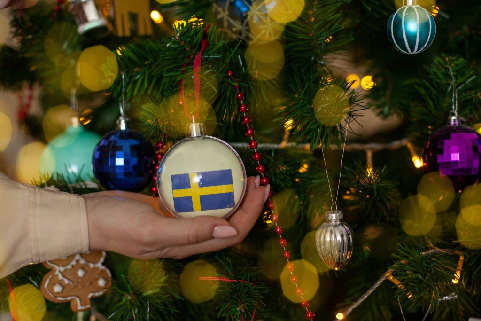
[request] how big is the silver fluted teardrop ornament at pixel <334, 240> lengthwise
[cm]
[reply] About 6 centimetres.
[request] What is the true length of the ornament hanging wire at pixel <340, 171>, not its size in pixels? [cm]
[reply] About 9 centimetres.
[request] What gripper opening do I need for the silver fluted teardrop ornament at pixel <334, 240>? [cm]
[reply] About 3 centimetres.
